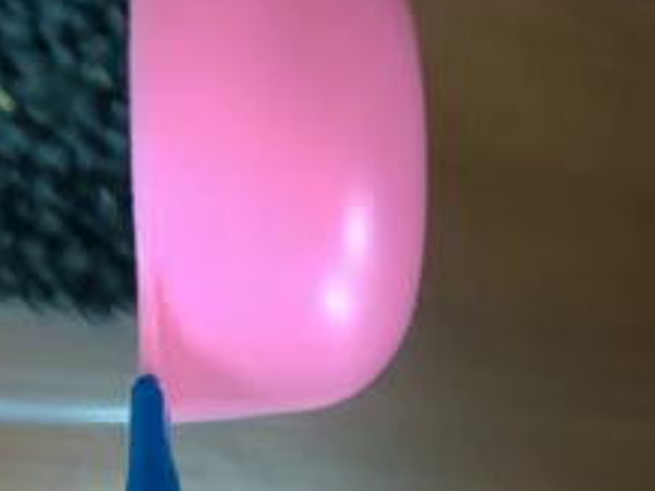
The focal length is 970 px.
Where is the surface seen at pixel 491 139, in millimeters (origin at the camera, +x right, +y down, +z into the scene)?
(56, -37, 353)

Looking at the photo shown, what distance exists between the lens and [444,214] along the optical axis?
0.353 meters

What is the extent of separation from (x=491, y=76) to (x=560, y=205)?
6.0 cm

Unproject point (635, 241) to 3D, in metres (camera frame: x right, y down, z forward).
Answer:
(0.117, -0.001, 0.398)

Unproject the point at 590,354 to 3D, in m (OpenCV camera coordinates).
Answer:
(0.102, 0.044, 0.405)

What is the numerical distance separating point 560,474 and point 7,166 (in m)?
0.273

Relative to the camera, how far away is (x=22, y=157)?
0.810 ft

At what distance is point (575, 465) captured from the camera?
0.420m

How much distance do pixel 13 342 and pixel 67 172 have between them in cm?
5.0

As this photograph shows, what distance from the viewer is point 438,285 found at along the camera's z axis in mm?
360

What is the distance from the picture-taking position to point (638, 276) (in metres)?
0.404

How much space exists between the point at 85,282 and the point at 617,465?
0.264m

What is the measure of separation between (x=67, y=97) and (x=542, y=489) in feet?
0.876

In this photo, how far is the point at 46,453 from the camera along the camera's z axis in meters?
0.308

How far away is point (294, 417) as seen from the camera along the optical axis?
34.9 cm

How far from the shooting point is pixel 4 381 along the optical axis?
0.253 metres

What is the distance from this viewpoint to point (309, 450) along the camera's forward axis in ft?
1.168
